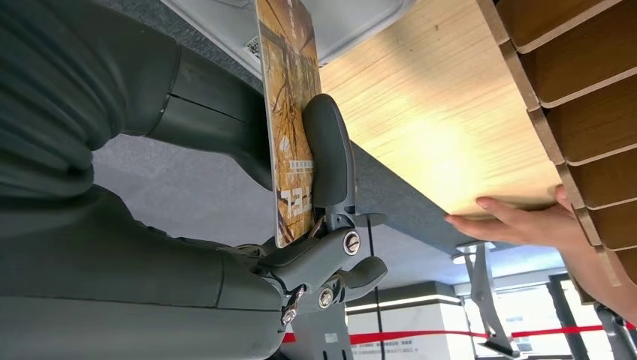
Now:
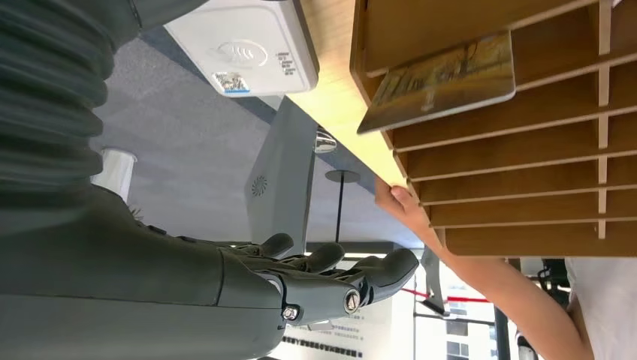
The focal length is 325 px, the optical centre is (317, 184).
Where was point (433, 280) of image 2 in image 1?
[489, 316]
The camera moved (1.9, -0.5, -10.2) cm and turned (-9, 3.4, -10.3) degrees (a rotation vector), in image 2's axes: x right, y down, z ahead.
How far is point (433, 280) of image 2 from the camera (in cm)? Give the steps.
Match in image 1: (489, 316)
Lens distortion: small
Without the rotation = (489, 316) rotated by (9, -3.4, 10.3) degrees = (437, 281)
Parallax in x = 437 - 433 = 4 px, too small to triangulate
Estimated depth ~ 354.9 cm
